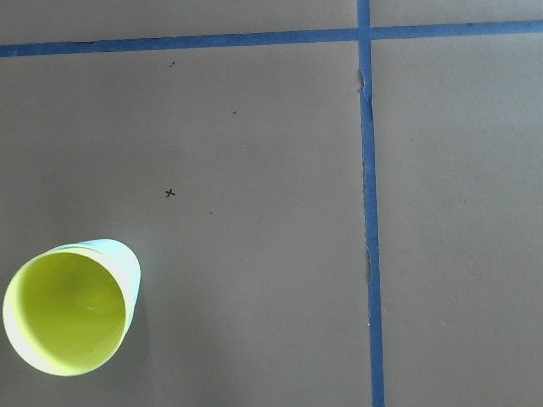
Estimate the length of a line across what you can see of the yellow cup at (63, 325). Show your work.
Actual size: about 7.9 cm
Opposite edges: (53, 373), (83, 242)
Size in the image = sqrt((83 - 53)^2 + (373 - 242)^2) = 134 px
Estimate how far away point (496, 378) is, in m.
0.383
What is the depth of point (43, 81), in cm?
37.7
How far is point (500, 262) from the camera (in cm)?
38.1
